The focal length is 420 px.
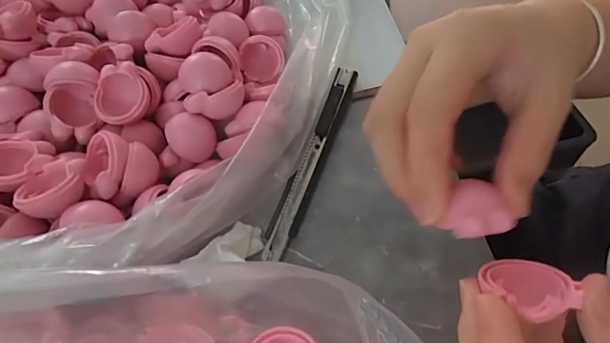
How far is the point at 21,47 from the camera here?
258mm

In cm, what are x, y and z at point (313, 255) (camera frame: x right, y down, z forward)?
(0.5, 4.4, 22.5)

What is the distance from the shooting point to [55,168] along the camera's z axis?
0.208 meters

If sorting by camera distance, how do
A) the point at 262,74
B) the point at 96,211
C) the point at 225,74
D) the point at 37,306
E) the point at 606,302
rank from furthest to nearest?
the point at 262,74, the point at 225,74, the point at 96,211, the point at 37,306, the point at 606,302

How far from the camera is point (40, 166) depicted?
208 millimetres

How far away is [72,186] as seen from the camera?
197mm

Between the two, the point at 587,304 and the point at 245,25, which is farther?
the point at 245,25

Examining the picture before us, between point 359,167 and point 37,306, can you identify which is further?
point 359,167

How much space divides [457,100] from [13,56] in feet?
0.836

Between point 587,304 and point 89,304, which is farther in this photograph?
point 89,304

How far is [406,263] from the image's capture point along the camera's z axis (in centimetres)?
21.9

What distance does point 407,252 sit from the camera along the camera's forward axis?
22.1 cm

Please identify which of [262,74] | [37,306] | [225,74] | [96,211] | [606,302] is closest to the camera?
[606,302]

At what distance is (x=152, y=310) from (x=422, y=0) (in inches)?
87.66

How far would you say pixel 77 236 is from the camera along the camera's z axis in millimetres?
175

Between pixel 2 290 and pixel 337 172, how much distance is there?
6.49 inches

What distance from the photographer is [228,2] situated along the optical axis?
0.285m

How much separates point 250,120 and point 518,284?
0.152 m

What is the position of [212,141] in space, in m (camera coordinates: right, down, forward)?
(-0.051, -0.016, 0.238)

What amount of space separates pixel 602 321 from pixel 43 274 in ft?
0.664

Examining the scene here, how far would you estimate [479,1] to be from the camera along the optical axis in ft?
7.074

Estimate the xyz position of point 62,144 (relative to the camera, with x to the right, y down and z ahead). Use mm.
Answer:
(-127, -14, 226)

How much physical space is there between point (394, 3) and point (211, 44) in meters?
1.998
